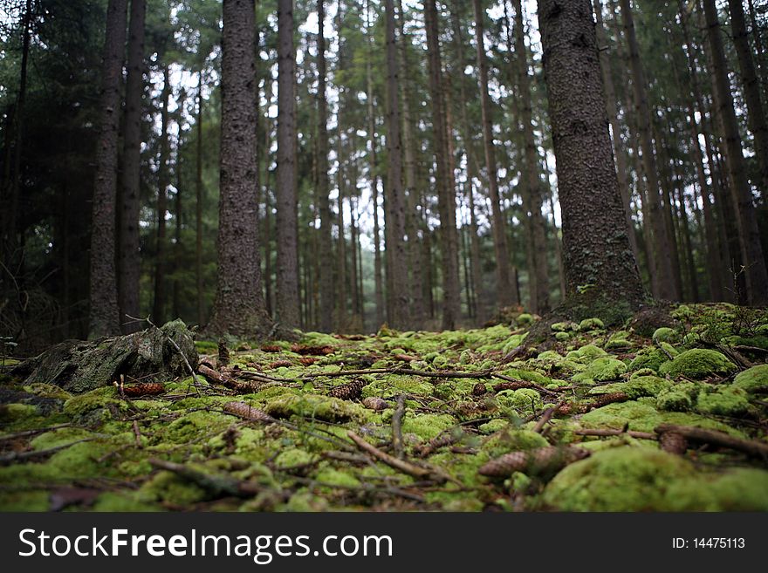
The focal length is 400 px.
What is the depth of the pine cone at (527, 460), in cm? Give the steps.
Edge pixels: (477, 471), (590, 453)
True span ≈ 40.1 cm
Span in pixels = √((590 - 477)² + (471 - 453)²) = 114 px
Depth = focal length × true span / span in pixels = 400 × 40.1 / 114 = 140.7 cm
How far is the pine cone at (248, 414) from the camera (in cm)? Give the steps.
Edge pixels: (224, 404), (273, 422)
True span ≈ 26.2 cm
Span in pixels = √((273 - 224)² + (422 - 404)²) = 52 px
Depth = focal length × true span / span in pixels = 400 × 26.2 / 52 = 201.5 cm
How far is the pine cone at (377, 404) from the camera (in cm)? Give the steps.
Edge pixels: (362, 403), (388, 404)
True span ≈ 15.1 cm
Span in pixels = √((388 - 362)² + (404 - 403)²) = 26 px
Depth = focal length × true span / span in pixels = 400 × 15.1 / 26 = 232.3 cm
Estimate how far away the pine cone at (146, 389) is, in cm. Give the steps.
Edge pixels: (122, 392), (165, 388)
True span ≈ 26.1 cm
Span in pixels = √((165 - 122)² + (392 - 388)²) = 43 px
Depth = focal length × true span / span in pixels = 400 × 26.1 / 43 = 242.8 cm
